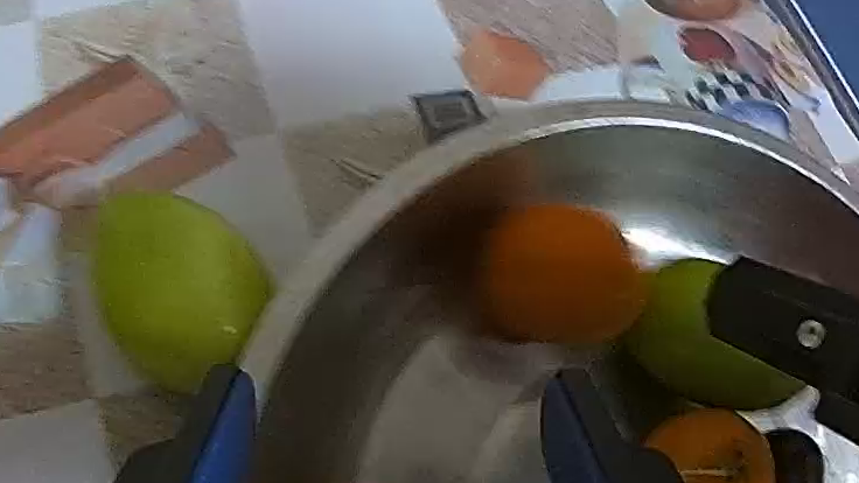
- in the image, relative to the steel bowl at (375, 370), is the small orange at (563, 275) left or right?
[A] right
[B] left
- A
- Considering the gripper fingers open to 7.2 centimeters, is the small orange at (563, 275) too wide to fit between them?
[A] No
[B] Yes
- A
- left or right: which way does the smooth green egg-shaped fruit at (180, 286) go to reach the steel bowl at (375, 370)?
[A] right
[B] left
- A
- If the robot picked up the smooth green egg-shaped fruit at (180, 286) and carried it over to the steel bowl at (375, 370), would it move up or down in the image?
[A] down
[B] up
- A
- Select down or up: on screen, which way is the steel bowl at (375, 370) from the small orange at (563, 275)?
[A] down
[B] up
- A
